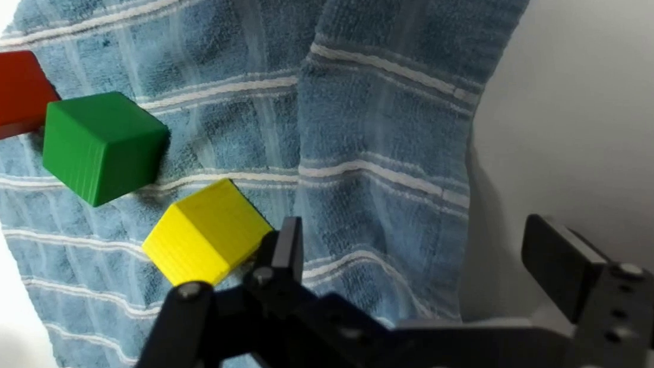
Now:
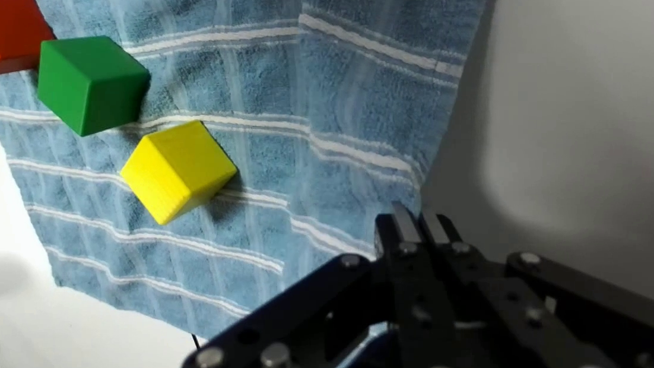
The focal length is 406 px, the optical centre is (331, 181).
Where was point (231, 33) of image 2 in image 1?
[267, 80]
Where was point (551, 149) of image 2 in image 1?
out of view
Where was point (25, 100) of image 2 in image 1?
[23, 165]
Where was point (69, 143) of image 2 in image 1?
[74, 210]
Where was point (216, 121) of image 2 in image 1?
[248, 178]
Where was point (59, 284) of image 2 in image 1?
[61, 364]
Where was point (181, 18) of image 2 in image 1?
[206, 68]
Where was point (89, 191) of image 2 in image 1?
[98, 261]
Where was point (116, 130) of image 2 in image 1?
[130, 195]
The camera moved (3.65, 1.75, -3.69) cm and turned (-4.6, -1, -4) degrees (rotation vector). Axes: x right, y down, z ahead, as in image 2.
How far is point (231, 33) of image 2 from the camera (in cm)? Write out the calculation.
Same point in image 1: (267, 80)
Lens distortion: small
Corrected for the turn = (267, 80) rotated by (4.6, 1, 4) degrees = (281, 41)
Shift in x = 281 - 231 = 50 px
Pixels from centre = 281 - 331 = -50 px
Depth = (focal length * move right - pixels from centre * move ahead) / shift = (406 * 3.65 - (-50) * (-3.69)) / 50 = (1481.9 - 184.5) / 50 = 1297.4 / 50 = 25.9 cm
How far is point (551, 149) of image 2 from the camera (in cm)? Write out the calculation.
Same point in image 1: out of view, so can't triangulate
Depth by eye ≈ 20.5 cm
